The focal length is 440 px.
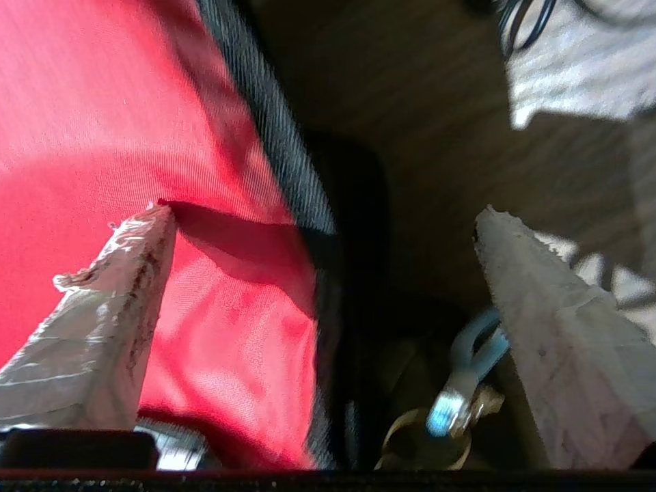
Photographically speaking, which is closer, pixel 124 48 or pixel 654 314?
pixel 124 48

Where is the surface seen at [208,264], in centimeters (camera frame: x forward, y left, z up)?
(14.2, 3.9, -0.6)

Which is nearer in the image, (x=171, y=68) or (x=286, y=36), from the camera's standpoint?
(x=171, y=68)

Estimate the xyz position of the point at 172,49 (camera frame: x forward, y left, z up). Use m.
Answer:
(0.111, 0.040, 0.051)

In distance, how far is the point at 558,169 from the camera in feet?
0.72

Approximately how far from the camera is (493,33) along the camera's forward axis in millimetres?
207

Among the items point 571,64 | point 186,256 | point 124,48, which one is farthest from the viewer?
point 571,64

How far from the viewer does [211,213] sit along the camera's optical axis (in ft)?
0.43

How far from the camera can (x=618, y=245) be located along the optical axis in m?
0.22

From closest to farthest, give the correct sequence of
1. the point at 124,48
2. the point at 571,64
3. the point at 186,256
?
1. the point at 124,48
2. the point at 186,256
3. the point at 571,64

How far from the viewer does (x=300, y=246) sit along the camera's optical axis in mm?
129

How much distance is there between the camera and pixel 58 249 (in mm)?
147

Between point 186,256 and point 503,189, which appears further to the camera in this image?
point 503,189

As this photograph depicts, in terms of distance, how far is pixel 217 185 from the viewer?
4.87 inches

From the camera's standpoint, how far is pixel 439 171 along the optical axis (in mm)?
240

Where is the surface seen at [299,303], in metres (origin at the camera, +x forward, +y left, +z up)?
(0.134, 0.009, -0.018)

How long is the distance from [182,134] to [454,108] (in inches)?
6.04

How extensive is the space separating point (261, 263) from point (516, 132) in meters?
0.15

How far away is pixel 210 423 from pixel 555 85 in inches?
8.22

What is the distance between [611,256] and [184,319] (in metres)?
0.20

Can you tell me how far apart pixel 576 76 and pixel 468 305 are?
0.12m

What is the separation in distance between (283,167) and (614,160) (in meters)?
0.17

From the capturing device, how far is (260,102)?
0.12 m
